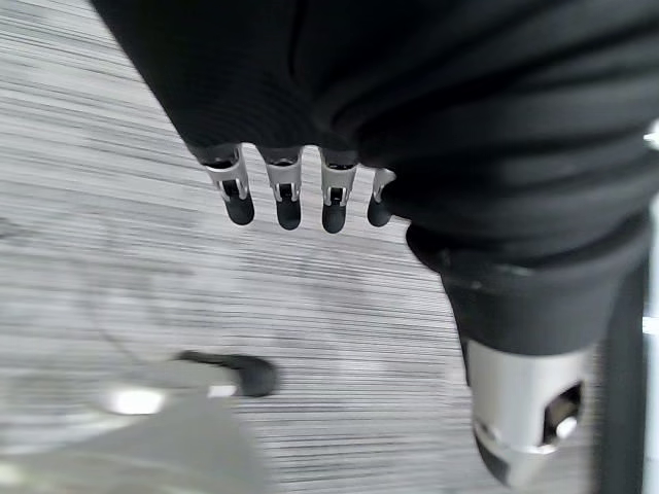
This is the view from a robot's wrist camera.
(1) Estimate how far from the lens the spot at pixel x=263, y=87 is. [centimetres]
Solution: That's 6.6 cm.
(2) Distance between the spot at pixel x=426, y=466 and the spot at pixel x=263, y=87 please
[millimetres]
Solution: It comes to 762 mm.
